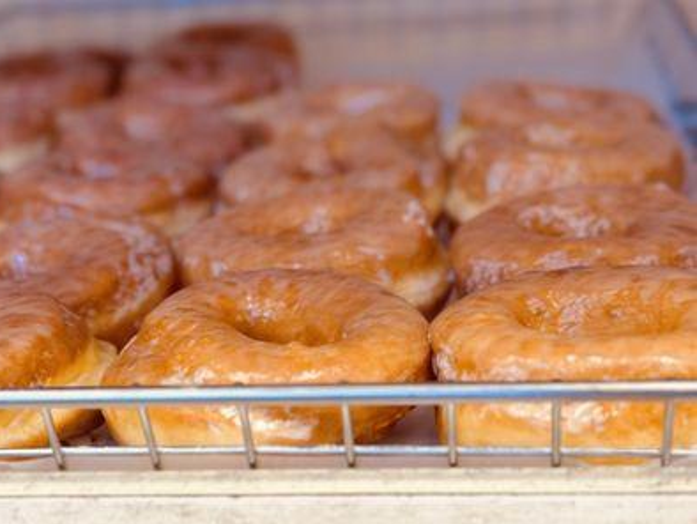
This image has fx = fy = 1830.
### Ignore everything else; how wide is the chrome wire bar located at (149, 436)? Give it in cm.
0.3 cm.

